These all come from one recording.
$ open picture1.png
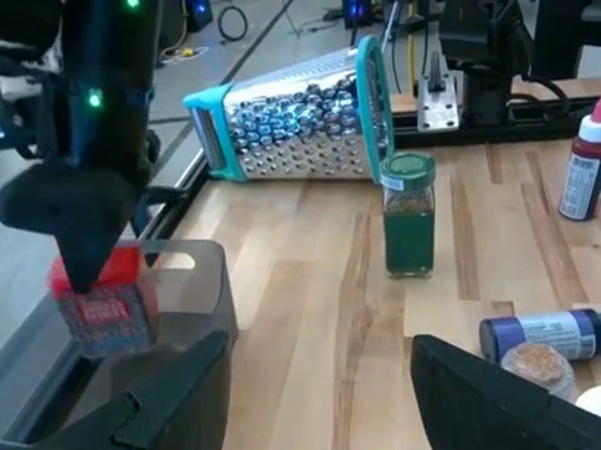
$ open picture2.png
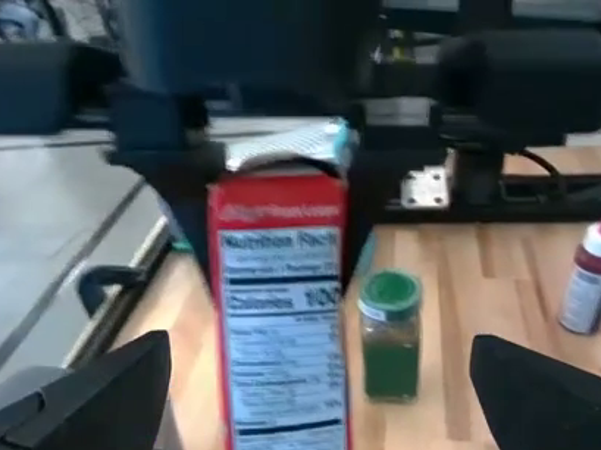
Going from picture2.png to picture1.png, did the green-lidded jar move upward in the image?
Yes
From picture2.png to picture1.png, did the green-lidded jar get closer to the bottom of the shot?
No
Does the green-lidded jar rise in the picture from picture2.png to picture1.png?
Yes
